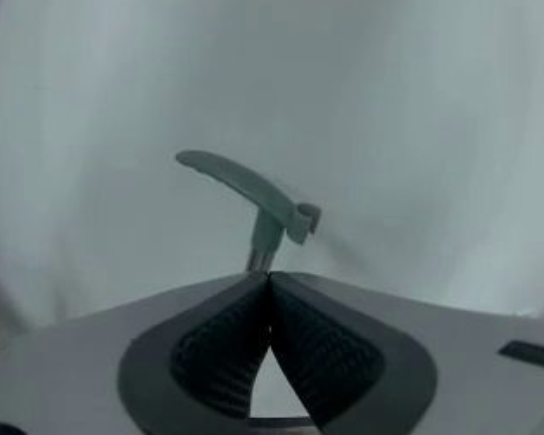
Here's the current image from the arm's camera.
Answer this for the image: pixel x=45, y=40 closer to the camera than pixel x=493, y=232? Answer yes or no.
=> yes
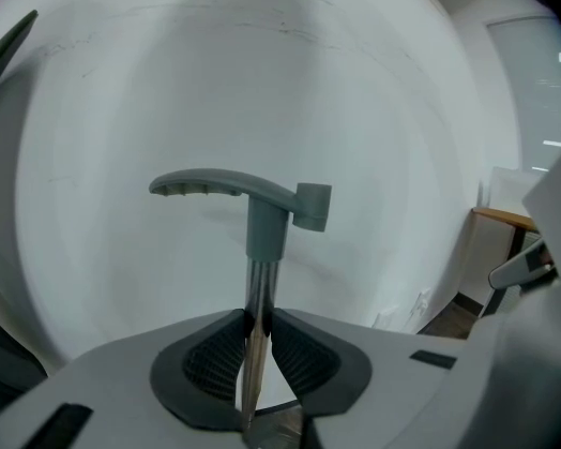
Answer this for the image: pixel x=336, y=167 closer to the camera than pixel x=155, y=236? Answer yes or no.
=> no
